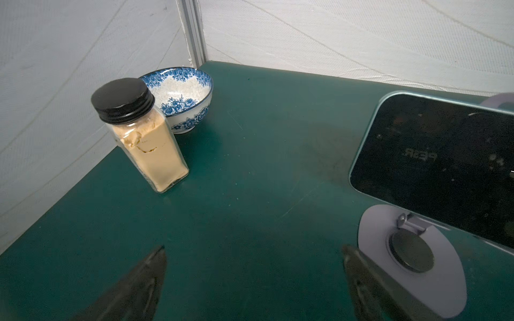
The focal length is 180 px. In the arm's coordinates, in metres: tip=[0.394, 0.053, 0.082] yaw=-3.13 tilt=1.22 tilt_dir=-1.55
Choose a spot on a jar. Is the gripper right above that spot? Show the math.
Jar: at (139, 133)
Spot straight below the gripper: (253, 287)
Error right in the image ≈ -0.097 m
Error up in the image ≈ 0.091 m
Image right, in the arm's axes = (cos(yaw), sin(yaw)) = (cos(-3.13), sin(-3.13)) = (-1.000, -0.012)
Image up, in the arm's axes = (-sin(yaw), cos(yaw)) = (0.012, -1.000)
Move = error right × image right + error up × image up = -0.097 × (-1.000, -0.012) + 0.091 × (0.012, -1.000) = (0.098, -0.090) m
Target = tip + move = (0.394, 0.053) + (0.098, -0.090) = (0.492, -0.037) m
Length of the move = √(0.098² + (-0.090)²) = 0.133 m
Lined up (within 0.02 m)? 0.133 ≥ 0.02, so no
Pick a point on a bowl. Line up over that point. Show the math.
Bowl: at (181, 94)
Spot straight below the gripper: (253, 287)
Error right in the image ≈ -0.118 m
Error up in the image ≈ 0.246 m
Image right, in the arm's axes = (cos(yaw), sin(yaw)) = (cos(-3.13), sin(-3.13)) = (-1.000, -0.012)
Image up, in the arm's axes = (-sin(yaw), cos(yaw)) = (0.012, -1.000)
Move = error right × image right + error up × image up = -0.118 × (-1.000, -0.012) + 0.246 × (0.012, -1.000) = (0.121, -0.245) m
Target = tip + move = (0.394, 0.053) + (0.121, -0.245) = (0.515, -0.192) m
Length of the move = √(0.121² + (-0.245)²) = 0.273 m
Lined up before the move (within 0.02 m)? 0.273 ≥ 0.02, so no
